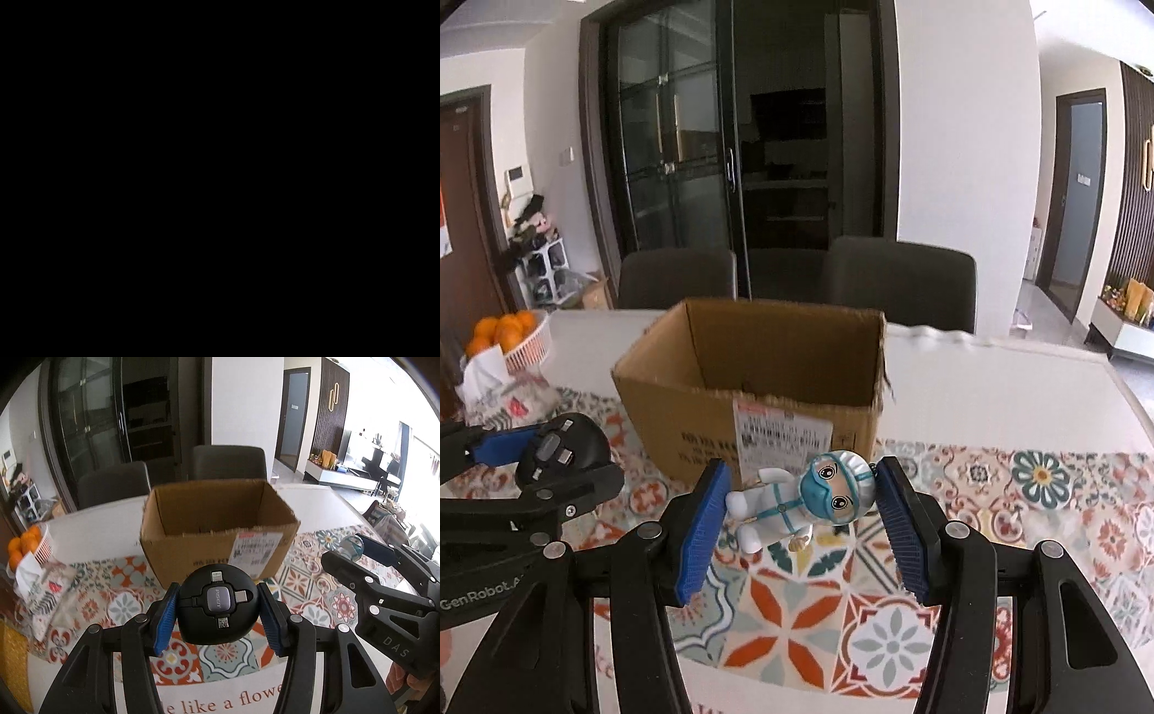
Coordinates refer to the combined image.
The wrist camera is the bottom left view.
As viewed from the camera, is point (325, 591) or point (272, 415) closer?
point (325, 591)

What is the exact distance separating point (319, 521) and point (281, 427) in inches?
138.39

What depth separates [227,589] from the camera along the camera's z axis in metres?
0.10

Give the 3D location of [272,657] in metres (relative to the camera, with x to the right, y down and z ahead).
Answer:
(0.094, 0.197, 0.232)

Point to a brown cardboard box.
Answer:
(220, 533)

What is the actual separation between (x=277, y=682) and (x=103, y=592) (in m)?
0.39

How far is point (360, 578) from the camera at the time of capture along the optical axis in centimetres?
8.2

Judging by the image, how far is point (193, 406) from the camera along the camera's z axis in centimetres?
110.0

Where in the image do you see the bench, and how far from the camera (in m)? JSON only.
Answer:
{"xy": [97, 533], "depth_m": 0.440}

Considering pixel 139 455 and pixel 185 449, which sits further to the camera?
pixel 139 455

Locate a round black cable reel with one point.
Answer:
[218, 604]

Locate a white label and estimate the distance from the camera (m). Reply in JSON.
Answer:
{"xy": [255, 549], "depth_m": 0.259}

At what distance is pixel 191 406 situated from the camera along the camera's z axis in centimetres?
110.5

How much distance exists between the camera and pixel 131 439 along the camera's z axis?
2.42 metres

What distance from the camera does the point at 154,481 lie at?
2238 millimetres

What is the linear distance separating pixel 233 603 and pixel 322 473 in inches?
105.26

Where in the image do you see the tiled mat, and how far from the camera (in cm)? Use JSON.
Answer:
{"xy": [233, 659], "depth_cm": 23.4}

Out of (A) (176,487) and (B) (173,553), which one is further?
(A) (176,487)

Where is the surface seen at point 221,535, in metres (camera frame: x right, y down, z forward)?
(0.004, -0.010, 0.224)

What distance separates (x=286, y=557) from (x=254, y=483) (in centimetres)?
19.4

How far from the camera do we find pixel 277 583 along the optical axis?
33.8cm

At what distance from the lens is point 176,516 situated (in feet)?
1.19
